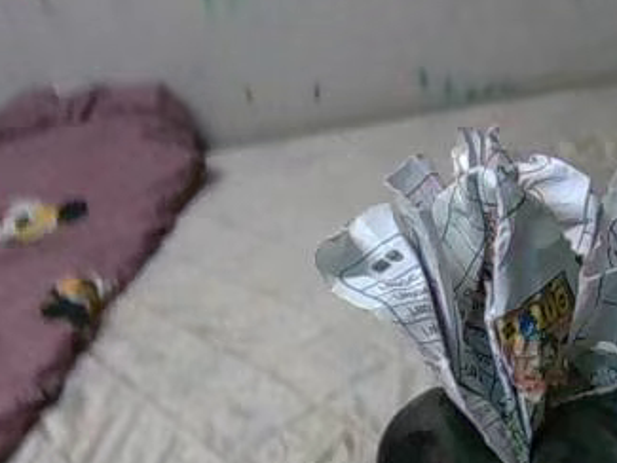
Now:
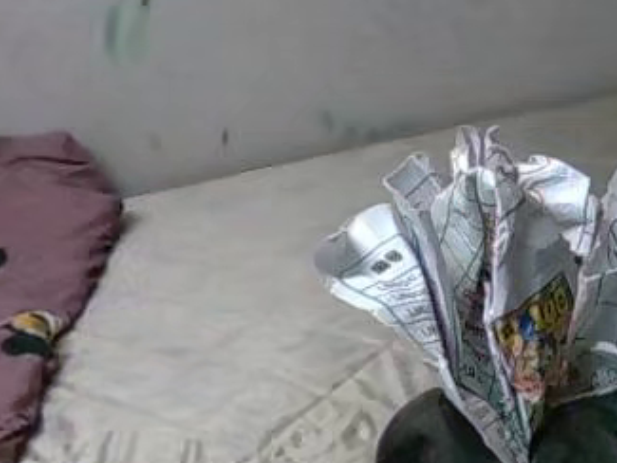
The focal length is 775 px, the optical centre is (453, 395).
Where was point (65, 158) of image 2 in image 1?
[156, 110]
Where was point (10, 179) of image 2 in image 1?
[103, 130]
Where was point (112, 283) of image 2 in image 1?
[173, 247]
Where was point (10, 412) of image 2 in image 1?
[31, 382]
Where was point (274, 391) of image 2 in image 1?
[273, 393]
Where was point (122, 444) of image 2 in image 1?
[119, 432]
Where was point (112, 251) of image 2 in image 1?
[183, 211]
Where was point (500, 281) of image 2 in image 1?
moved
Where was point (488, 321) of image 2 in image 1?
moved
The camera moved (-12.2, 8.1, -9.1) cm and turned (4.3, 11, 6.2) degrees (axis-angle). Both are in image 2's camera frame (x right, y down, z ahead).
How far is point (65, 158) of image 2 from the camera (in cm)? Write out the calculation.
Same point in image 1: (156, 110)
Lens distortion: small
Without the rotation = (156, 110) rotated by (-4.3, -11, -6.2) degrees = (-50, 193)
Parallax in x = -50 - 65 = -115 px
Pixels from centre = -50 - 453 = -503 px
Depth = (focal length * move right - pixels from centre * move ahead) / parallax = (775 * (-12.2) - (-503) * (-9.1)) / (-115) = (-9455 - 4577.3) / (-115) = -14032.3 / (-115) = 122.0 cm
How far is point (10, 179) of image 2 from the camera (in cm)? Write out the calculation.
Same point in image 1: (103, 130)
Lens distortion: small
Without the rotation = (103, 130) rotated by (-4.3, -11, -6.2) degrees = (-112, 218)
Parallax in x = -112 - 10 = -122 px
Pixels from centre = -112 - 453 = -565 px
Depth = (focal length * move right - pixels from centre * move ahead) / parallax = (775 * (-12.2) - (-565) * (-9.1)) / (-122) = (-9455 - 5141.5) / (-122) = -14596.5 / (-122) = 119.6 cm
